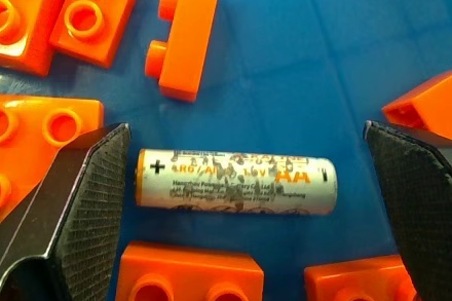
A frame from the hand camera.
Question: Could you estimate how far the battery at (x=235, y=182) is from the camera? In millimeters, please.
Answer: approx. 98 mm

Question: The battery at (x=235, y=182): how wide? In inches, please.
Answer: approx. 0.6 in

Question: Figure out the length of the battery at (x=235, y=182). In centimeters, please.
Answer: approx. 4.9 cm

